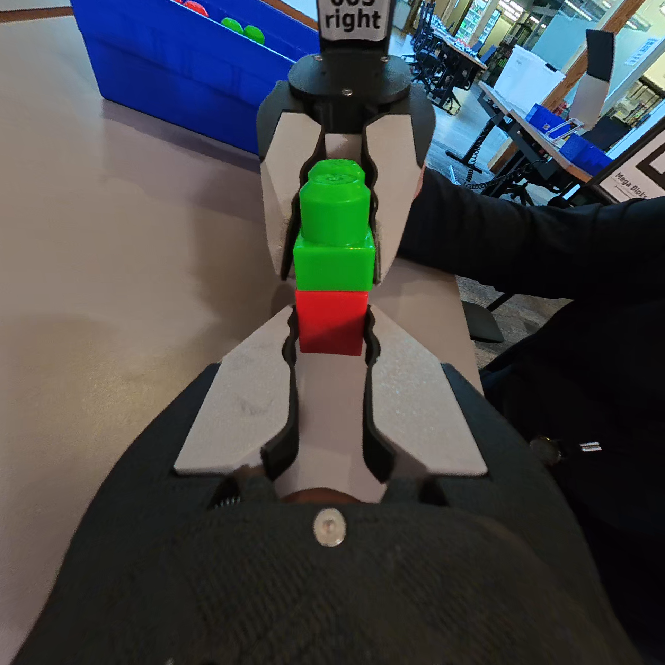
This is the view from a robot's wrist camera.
The distance between the lens and the green block @ (x=334, y=241) is 0.105 meters.
From the viewpoint of this photo, the red block @ (x=329, y=320) is 0.126 meters away.
The distance of the blue bin @ (x=173, y=72) from the green block @ (x=334, y=241) is about 0.322 meters.
Along the optical axis, the spot at (x=499, y=23) lies beyond the blue bin @ (x=173, y=72) by 4.423 meters.
Relative to the camera, the grey counter @ (x=108, y=251) sits at a depth of 0.199 meters.
